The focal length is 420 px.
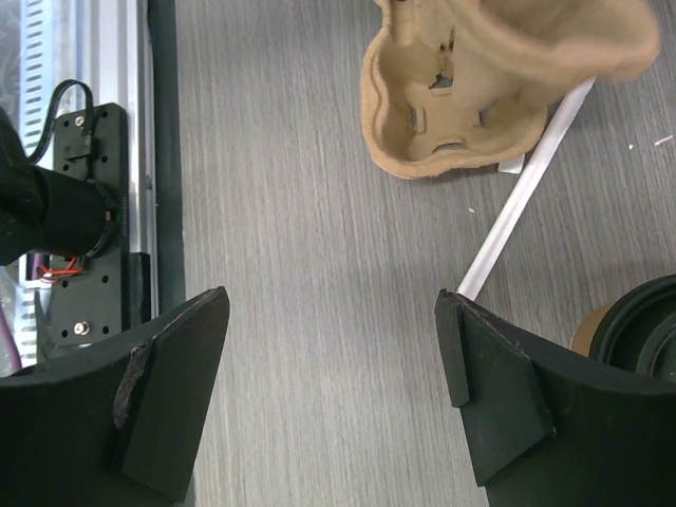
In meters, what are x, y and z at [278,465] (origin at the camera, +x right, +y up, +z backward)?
(-0.042, -0.146, -0.283)

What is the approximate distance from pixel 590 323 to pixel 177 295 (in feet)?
0.936

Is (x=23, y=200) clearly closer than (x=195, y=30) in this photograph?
Yes

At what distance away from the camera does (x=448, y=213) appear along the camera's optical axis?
27.4cm

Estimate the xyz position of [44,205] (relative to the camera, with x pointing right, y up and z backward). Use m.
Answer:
(-0.198, 0.032, -0.275)

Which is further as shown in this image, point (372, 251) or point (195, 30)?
point (195, 30)

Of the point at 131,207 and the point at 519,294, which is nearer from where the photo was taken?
the point at 519,294

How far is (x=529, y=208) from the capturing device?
0.262m

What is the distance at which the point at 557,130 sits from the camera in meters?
0.262

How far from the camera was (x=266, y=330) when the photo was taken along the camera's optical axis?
11.70 inches

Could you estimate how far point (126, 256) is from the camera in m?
0.329

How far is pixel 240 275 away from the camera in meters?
0.308

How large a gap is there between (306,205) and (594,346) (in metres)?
0.198

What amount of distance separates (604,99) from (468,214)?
4.34 inches

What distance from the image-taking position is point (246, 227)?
31.1 centimetres

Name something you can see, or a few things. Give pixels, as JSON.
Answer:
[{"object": "tray", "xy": [496, 74]}]

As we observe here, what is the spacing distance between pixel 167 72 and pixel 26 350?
26.5cm

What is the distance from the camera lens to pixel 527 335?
0.102m
